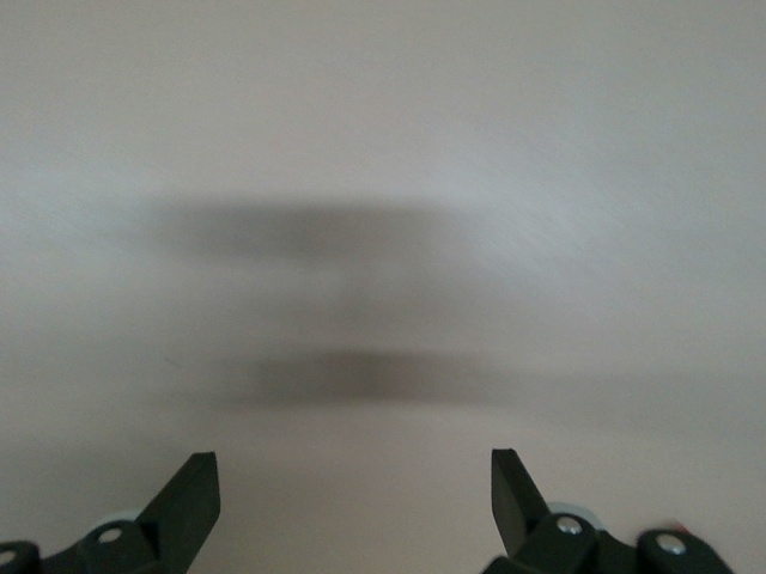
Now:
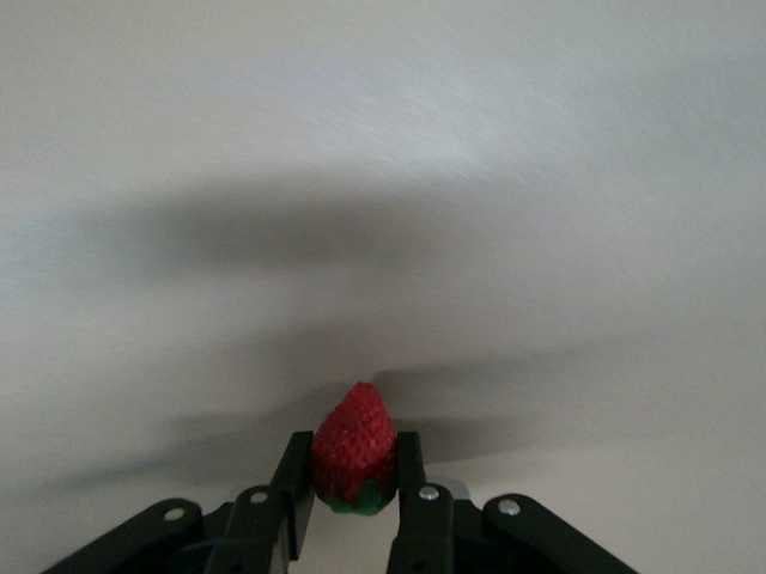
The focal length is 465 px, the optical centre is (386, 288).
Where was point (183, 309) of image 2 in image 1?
[563, 424]
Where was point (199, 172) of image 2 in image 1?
[601, 356]
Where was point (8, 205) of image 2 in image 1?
[490, 344]
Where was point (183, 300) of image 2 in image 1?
[565, 420]
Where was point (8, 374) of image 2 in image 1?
[448, 433]
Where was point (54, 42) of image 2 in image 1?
[552, 272]
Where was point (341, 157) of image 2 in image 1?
[683, 368]
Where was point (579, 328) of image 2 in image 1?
out of view
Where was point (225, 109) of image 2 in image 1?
[629, 328]
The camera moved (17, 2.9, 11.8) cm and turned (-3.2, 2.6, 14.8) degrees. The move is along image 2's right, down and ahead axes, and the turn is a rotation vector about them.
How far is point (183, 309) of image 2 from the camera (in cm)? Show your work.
Same point in image 1: (563, 424)
Lens distortion: small
Corrected for the turn = (563, 424) rotated by (3.2, -2.6, -14.8) degrees = (562, 349)
Shift in x = 562 − 183 = 379 px
Pixels from centre = 562 − 386 = 176 px
Depth = (focal length × move right − pixels from centre × move ahead) / shift = (465 × 17 − 176 × 11.8) / 379 = (7905 − 2076.8) / 379 = 5828.2 / 379 = 15.4 cm
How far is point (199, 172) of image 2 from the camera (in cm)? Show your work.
Same point in image 1: (601, 356)
Lens distortion: small
Corrected for the turn = (601, 356) rotated by (3.2, -2.6, -14.8) degrees = (582, 276)
Shift in x = 582 − 199 = 383 px
Pixels from centre = 582 − 386 = 196 px
Depth = (focal length × move right − pixels from centre × move ahead) / shift = (465 × 17 − 196 × 11.8) / 383 = (7905 − 2312.8) / 383 = 5592.2 / 383 = 14.6 cm
